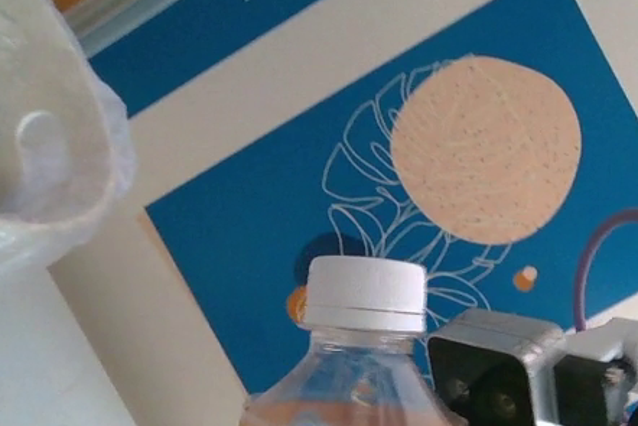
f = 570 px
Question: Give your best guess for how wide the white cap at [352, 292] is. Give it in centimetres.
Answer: 1.8

